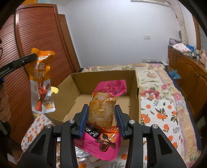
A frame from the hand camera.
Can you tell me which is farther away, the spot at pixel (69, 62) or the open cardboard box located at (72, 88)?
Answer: the spot at pixel (69, 62)
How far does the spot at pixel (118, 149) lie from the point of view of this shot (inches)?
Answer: around 2.8 inches
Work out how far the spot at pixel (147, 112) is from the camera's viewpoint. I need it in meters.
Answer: around 0.250 meters
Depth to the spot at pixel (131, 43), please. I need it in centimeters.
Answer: around 159.7 centimeters
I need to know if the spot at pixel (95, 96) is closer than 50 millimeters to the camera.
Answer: no
